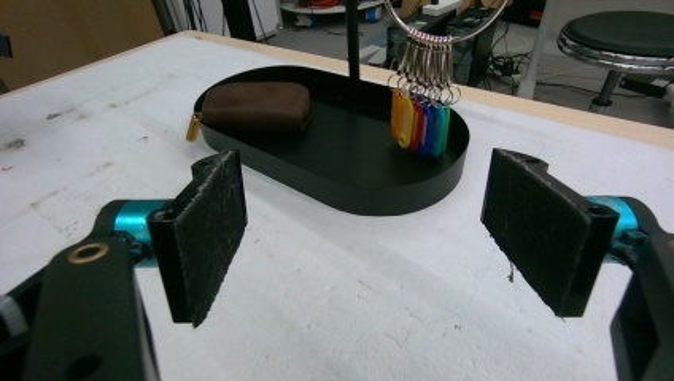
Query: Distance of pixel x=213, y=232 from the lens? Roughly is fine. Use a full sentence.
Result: Pixel x=213, y=232 has a depth from the camera of 9 centimeters.
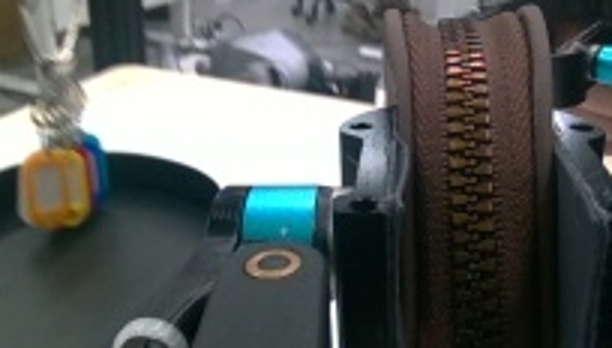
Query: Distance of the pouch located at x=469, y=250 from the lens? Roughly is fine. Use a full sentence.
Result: The pouch located at x=469, y=250 has a depth from the camera of 9 centimeters.
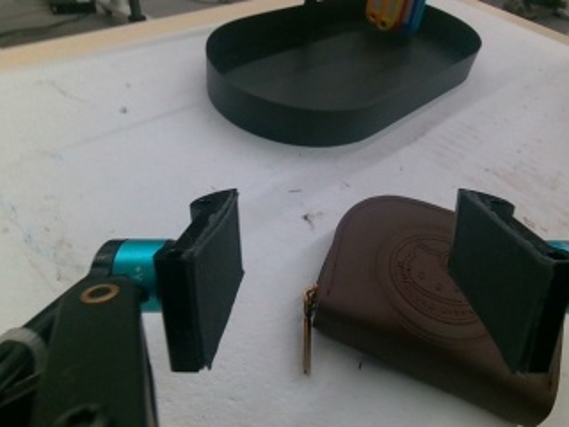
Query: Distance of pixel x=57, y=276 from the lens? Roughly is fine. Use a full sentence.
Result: Pixel x=57, y=276 has a depth from the camera of 19 centimeters.
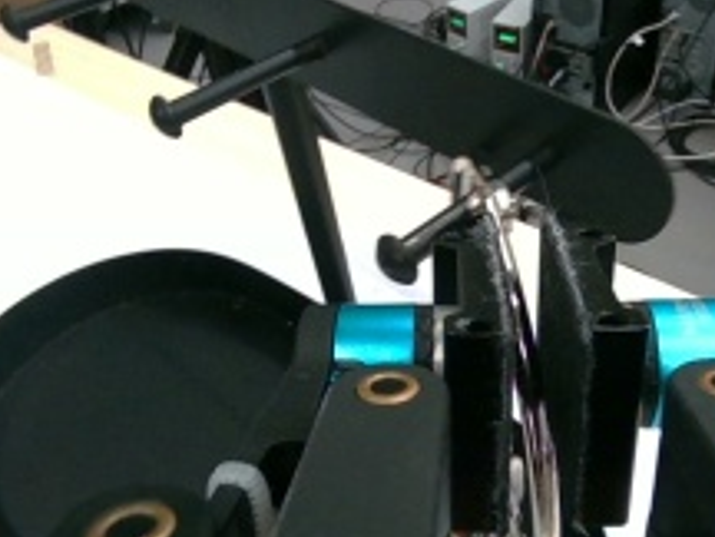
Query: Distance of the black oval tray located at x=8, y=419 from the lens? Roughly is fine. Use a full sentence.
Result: The black oval tray located at x=8, y=419 has a depth from the camera of 34 centimeters.
